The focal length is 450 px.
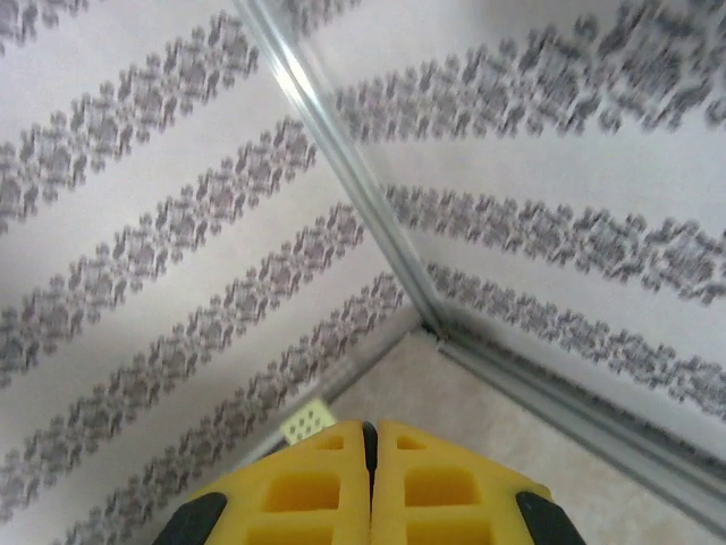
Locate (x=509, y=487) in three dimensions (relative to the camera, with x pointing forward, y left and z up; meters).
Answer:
(0.065, -0.022, -0.031)

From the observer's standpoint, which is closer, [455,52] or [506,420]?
[455,52]

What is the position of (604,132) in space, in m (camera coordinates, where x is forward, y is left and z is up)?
(0.272, -0.148, 0.089)

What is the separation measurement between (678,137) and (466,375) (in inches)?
15.93

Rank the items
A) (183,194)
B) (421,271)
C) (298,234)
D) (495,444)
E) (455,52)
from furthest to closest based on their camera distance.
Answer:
1. (421,271)
2. (298,234)
3. (183,194)
4. (495,444)
5. (455,52)

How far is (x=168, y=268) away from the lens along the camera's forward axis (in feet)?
1.83

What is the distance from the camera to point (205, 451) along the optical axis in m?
0.64

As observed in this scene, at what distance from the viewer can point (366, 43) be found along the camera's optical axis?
413 mm

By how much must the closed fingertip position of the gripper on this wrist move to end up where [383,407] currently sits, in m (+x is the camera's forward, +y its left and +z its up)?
(0.524, -0.028, -0.144)

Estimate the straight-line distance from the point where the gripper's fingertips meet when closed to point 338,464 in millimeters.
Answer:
22

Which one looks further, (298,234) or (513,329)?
(298,234)

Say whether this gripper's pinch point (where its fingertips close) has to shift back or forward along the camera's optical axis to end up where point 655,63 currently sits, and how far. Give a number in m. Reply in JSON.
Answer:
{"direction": "forward", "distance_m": 0.129}

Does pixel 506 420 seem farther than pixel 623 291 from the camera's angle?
Yes

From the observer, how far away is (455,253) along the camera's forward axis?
1.835ft

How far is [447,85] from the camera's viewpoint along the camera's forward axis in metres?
0.36

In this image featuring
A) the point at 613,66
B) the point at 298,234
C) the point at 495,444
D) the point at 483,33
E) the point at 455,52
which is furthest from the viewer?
the point at 298,234

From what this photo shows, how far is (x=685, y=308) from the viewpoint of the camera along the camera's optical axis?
12.28 inches

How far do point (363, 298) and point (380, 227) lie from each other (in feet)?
0.38

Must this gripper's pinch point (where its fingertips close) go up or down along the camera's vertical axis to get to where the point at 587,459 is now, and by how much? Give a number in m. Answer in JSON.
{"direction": "down", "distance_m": 0.140}

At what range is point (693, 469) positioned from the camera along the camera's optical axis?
39.7 centimetres

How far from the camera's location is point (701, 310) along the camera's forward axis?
301 millimetres

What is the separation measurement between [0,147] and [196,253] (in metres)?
0.22

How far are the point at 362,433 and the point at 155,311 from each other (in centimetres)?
54.8

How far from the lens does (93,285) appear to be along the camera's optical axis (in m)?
0.53

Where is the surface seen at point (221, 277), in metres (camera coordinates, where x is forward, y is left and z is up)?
(0.590, 0.187, 0.000)

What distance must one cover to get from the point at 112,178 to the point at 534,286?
48.3 centimetres

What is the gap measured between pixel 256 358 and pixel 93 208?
28.2cm
